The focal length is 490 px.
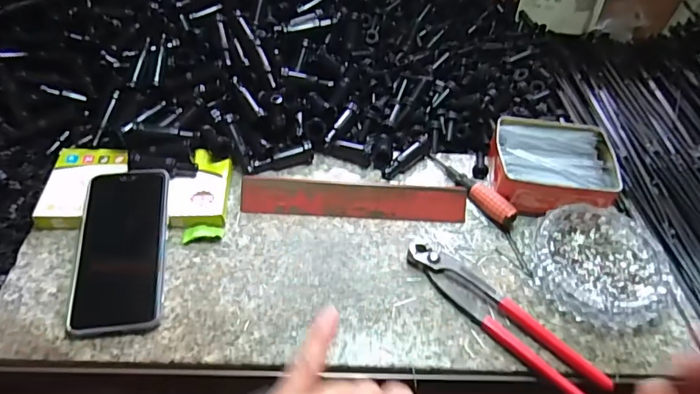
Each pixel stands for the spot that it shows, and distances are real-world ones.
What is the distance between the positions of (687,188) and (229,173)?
0.510 m

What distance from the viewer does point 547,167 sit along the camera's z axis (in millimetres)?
532

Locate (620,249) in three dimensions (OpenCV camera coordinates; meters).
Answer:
(0.269, 0.052, 0.490)

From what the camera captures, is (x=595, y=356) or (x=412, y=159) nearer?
(x=595, y=356)

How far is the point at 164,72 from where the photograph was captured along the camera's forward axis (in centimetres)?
57.6

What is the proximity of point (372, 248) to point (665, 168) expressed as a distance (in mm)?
362

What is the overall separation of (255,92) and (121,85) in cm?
14.7

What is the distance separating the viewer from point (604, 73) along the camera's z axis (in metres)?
0.682

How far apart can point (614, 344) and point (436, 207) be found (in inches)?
8.03

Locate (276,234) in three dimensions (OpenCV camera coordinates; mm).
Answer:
(-74, 38, 496)

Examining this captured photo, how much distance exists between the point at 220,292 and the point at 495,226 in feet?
0.932

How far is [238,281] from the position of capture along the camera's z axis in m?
0.458

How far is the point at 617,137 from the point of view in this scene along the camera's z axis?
1.960 feet

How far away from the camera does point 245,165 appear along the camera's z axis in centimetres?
54.2

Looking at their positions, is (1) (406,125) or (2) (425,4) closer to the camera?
(1) (406,125)

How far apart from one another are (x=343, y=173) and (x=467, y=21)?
1.090 ft

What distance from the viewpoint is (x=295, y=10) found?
24.77 inches

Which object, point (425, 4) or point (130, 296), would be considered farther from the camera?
point (425, 4)

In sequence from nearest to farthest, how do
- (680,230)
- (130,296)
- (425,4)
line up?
(130,296)
(680,230)
(425,4)

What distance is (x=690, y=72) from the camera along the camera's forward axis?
2.179 ft

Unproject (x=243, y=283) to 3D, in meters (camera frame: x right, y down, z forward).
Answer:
(-0.098, 0.080, 0.457)

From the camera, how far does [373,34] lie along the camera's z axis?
64.9 centimetres

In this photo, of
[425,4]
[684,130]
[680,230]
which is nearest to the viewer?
[680,230]
